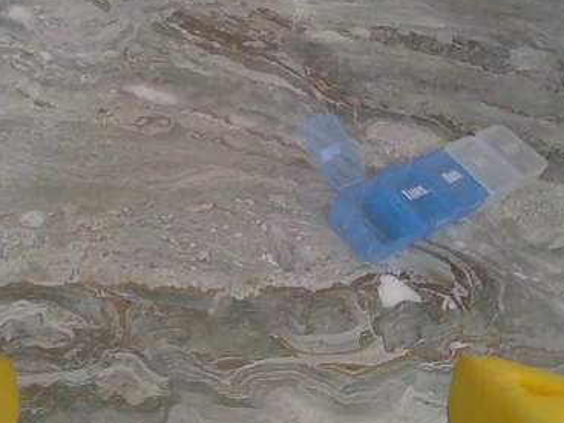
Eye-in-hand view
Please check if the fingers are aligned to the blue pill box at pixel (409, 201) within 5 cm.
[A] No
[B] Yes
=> A
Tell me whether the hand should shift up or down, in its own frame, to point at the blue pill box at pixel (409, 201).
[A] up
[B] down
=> B
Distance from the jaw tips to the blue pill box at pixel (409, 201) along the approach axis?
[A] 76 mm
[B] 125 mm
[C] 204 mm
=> C
